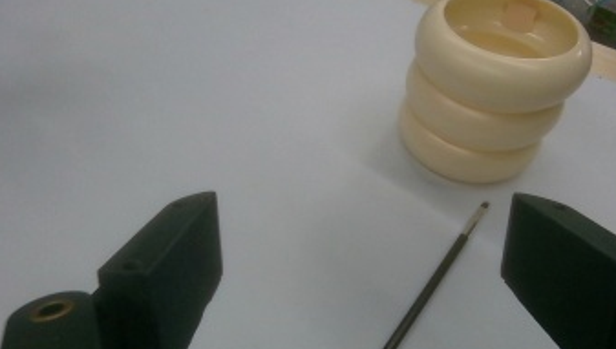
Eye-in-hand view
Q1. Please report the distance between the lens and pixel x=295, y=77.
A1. 36.1 centimetres

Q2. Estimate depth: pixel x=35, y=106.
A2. 33.8 centimetres

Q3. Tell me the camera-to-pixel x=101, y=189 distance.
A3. 28.4 centimetres

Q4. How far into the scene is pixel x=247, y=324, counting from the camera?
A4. 22.2 centimetres

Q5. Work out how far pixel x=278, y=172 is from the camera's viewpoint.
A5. 29.2 centimetres

